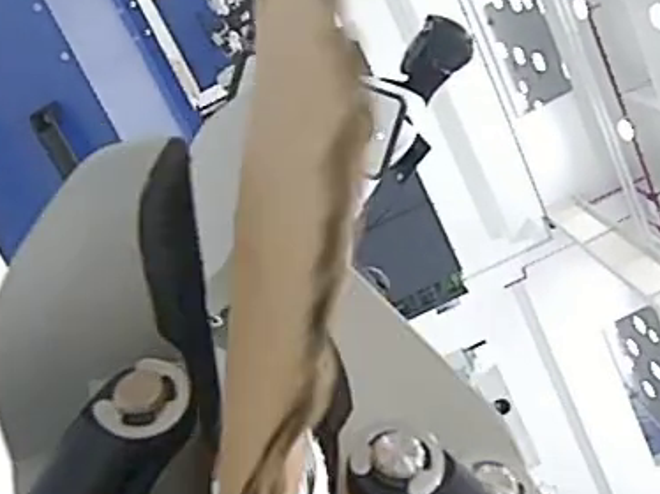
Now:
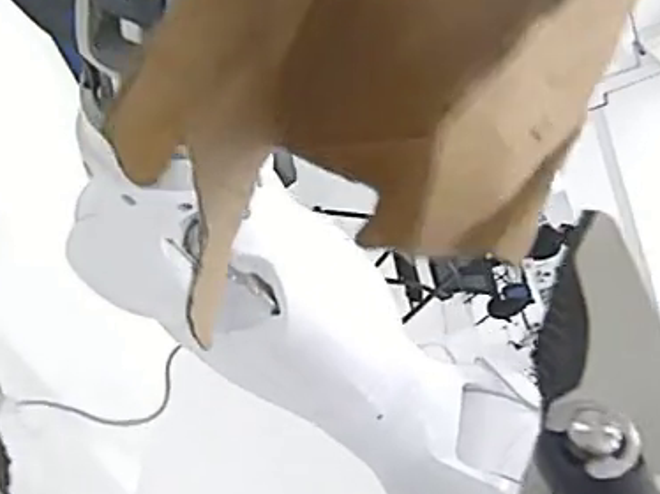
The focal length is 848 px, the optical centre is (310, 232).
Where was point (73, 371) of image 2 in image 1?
out of view
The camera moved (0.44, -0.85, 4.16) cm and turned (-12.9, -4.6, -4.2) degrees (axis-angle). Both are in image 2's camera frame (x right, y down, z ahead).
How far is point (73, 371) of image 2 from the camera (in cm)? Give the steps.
Match in image 1: out of view, so can't triangulate
Estimated depth ≈ 56.3 cm
